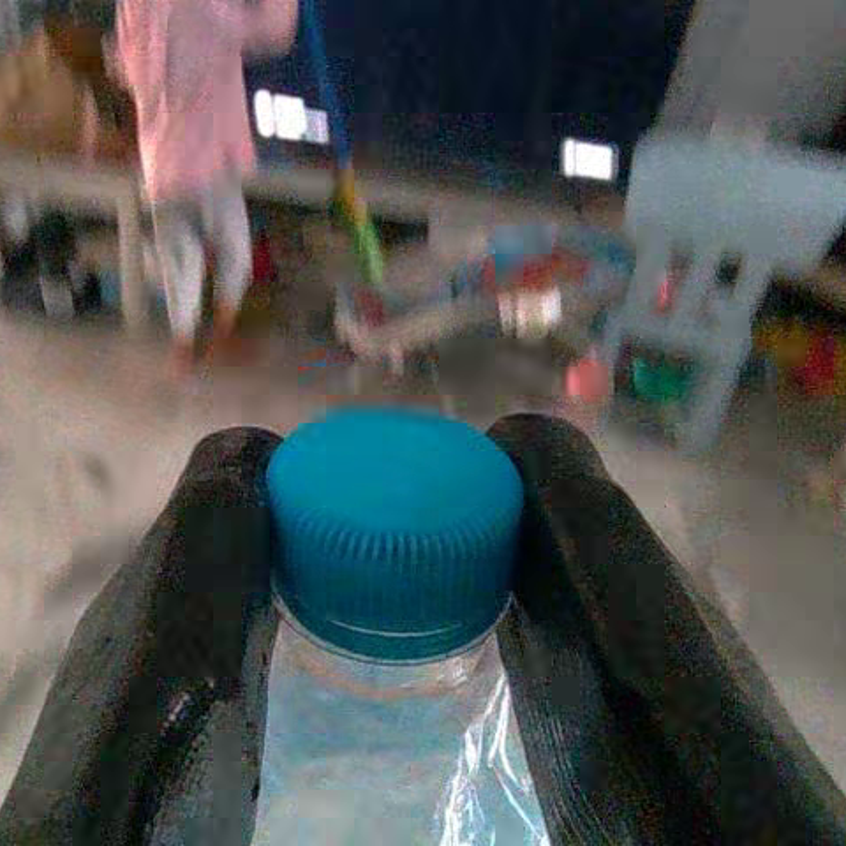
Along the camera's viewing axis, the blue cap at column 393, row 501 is 7.4 cm out.
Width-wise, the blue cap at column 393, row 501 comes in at 2.4 cm.
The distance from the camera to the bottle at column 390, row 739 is 10.3 cm.
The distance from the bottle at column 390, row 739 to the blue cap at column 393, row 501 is 4.8 cm.
